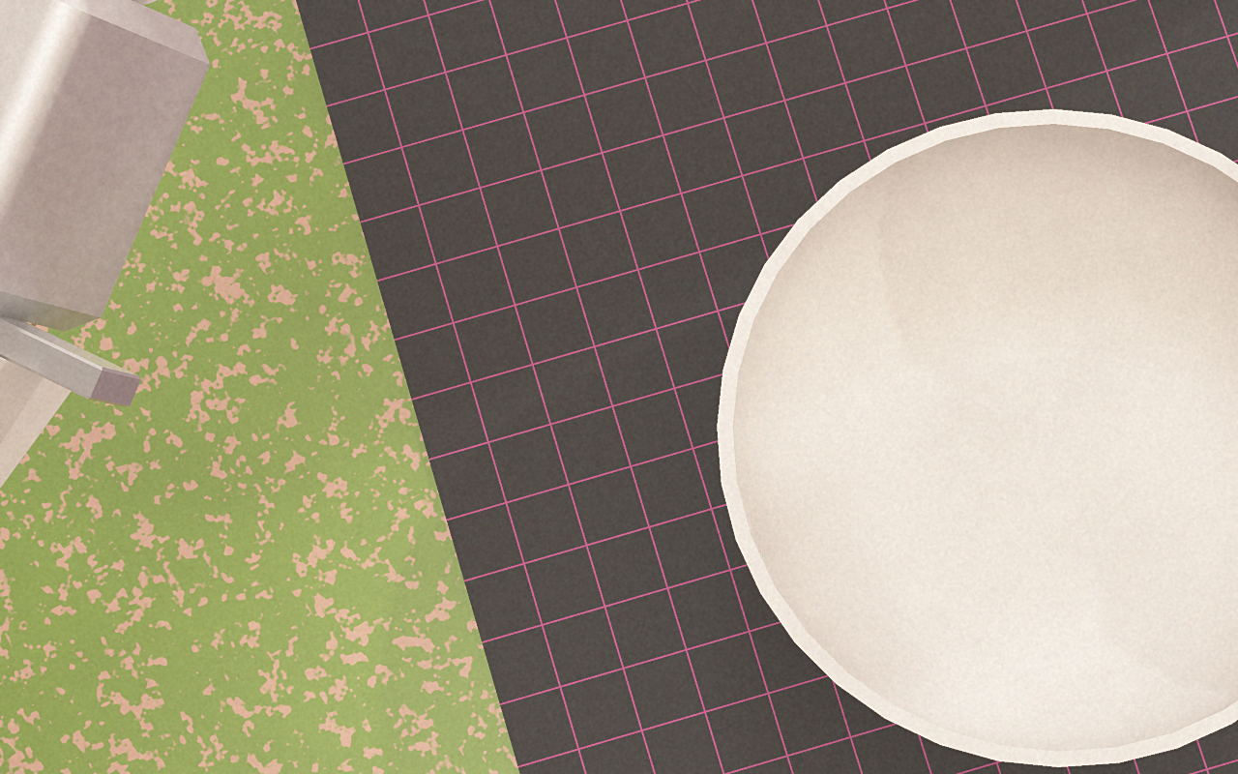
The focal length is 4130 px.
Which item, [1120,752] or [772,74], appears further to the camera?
[772,74]

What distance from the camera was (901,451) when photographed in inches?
32.60

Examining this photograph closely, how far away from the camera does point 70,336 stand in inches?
33.20

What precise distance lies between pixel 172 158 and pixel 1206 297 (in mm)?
213

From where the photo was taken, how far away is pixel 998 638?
2.683 ft

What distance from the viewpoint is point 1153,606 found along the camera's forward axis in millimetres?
819

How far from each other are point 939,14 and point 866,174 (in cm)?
6.2

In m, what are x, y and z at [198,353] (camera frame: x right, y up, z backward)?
(-0.086, 0.007, -0.842)

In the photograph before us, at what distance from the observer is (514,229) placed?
2.776 ft

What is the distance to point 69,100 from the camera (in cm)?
70.0

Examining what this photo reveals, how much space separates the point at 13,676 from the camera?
0.825 metres

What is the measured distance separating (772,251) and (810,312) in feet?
0.091

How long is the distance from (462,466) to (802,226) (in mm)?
87

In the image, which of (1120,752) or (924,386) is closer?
(1120,752)

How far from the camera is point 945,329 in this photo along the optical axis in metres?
0.834

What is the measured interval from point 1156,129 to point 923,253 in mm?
54

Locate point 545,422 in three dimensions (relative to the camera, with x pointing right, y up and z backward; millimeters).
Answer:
(-15, -7, -835)

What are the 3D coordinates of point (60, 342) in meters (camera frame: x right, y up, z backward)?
(-0.097, 0.008, -0.717)

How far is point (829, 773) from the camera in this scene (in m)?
0.816
